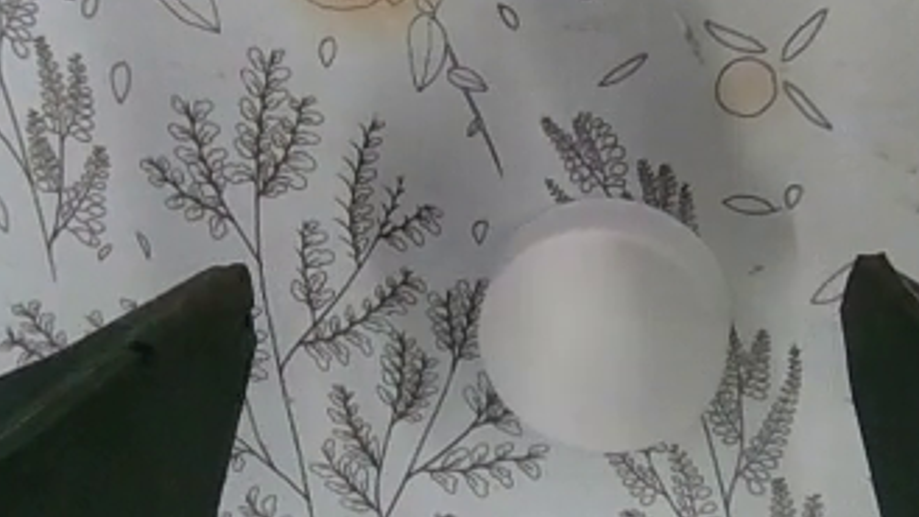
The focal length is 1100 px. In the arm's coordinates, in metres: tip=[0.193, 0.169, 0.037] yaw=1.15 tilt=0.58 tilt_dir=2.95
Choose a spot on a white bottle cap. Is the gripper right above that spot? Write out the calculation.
White bottle cap: at (604, 325)
Where the gripper would land: (566, 246)
Gap right in the image ≈ 0.006 m
Gap up in the image ≈ -0.013 m
Image right, in the arm's axes = (cos(yaw), sin(yaw)) = (cos(1.15), sin(1.15)) = (0.408, 0.913)
Image up, in the arm's axes = (-sin(yaw), cos(yaw)) = (-0.913, 0.408)
Move = gap right * image right + gap up * image up = 0.006 * (0.408, 0.913) + (-0.013) * (-0.913, 0.408) = (0.014, 0.000) m
New position = tip + move = (0.193, 0.169) + (0.014, 0.000) = (0.207, 0.169) m
Length of the move = sqrt(0.014^2 + 0.000^2) = 0.014 m
Lined up (within 0.02 m)? 0.014 < 0.02, so yes
